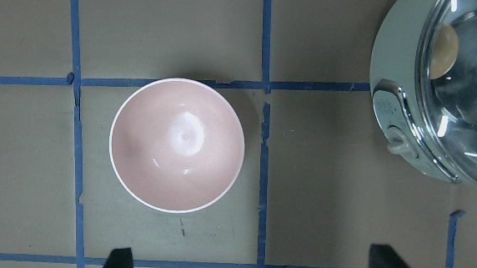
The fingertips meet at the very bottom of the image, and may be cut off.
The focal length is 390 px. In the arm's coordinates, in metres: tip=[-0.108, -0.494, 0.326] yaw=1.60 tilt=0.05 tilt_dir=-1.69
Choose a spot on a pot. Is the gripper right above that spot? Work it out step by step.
Pot: pixel (426, 67)
Going straight down, the gripper lands at: (242, 149)
Offset right in the image ≈ 0.166 m
Offset up in the image ≈ 0.083 m
Image right, in the arm's axes = (cos(yaw), sin(yaw)) = (cos(1.60), sin(1.60)) = (-0.029, 1.000)
Image up, in the arm's axes = (-sin(yaw), cos(yaw)) = (-1.000, -0.029)
Move = offset right * image right + offset up * image up = 0.166 * (-0.029, 1.000) + 0.083 * (-1.000, -0.029) = (-0.088, 0.164) m
Target = tip + move = (-0.108, -0.494) + (-0.088, 0.164) = (-0.196, -0.330) m
Distance to move = sqrt((-0.088)^2 + 0.164^2) = 0.186 m
Lined up (within 0.02 m)? 0.186 >= 0.02, so no
